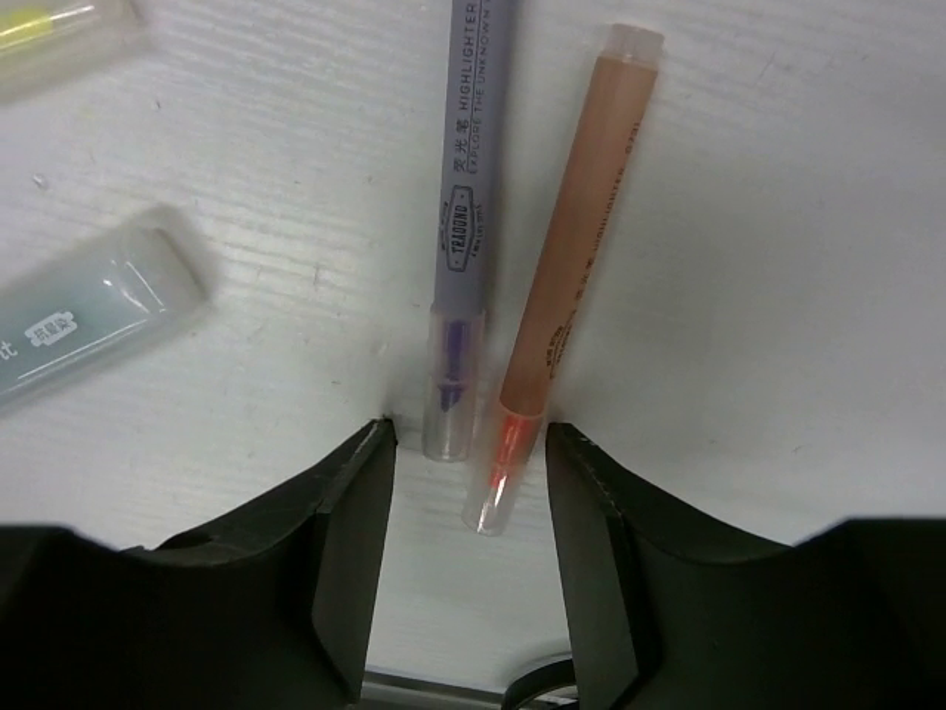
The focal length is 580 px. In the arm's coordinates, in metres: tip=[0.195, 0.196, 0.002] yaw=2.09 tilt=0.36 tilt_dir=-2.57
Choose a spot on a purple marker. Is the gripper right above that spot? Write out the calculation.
Purple marker: pixel (481, 25)
Spot straight below the gripper: (468, 433)
Error right in the image ~ 0.004 m
Error up in the image ~ 0.091 m
Image right, in the arm's axes = (cos(yaw), sin(yaw)) = (cos(2.09), sin(2.09)) = (-0.496, 0.868)
Image up, in the arm's axes = (-sin(yaw), cos(yaw)) = (-0.868, -0.496)
Move = error right * image right + error up * image up = 0.004 * (-0.496, 0.868) + 0.091 * (-0.868, -0.496) = (-0.081, -0.042) m
Target = tip + move = (0.195, 0.196) + (-0.081, -0.042) = (0.114, 0.154) m
Length of the move = sqrt((-0.081)**2 + (-0.042)**2) = 0.091 m
Lined up (within 0.02 m)? 0.091 >= 0.02, so no
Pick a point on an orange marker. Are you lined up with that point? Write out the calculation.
Orange marker: pixel (625, 70)
Spot straight below the gripper: (468, 433)
Error right in the image ~ 0.030 m
Error up in the image ~ 0.083 m
Image right, in the arm's axes = (cos(yaw), sin(yaw)) = (cos(2.09), sin(2.09)) = (-0.496, 0.868)
Image up, in the arm's axes = (-sin(yaw), cos(yaw)) = (-0.868, -0.496)
Move = error right * image right + error up * image up = 0.030 * (-0.496, 0.868) + 0.083 * (-0.868, -0.496) = (-0.087, -0.015) m
Target = tip + move = (0.195, 0.196) + (-0.087, -0.015) = (0.108, 0.181) m
Length of the move = sqrt((-0.087)**2 + (-0.015)**2) = 0.088 m
Lined up (within 0.02 m)? 0.088 >= 0.02, so no
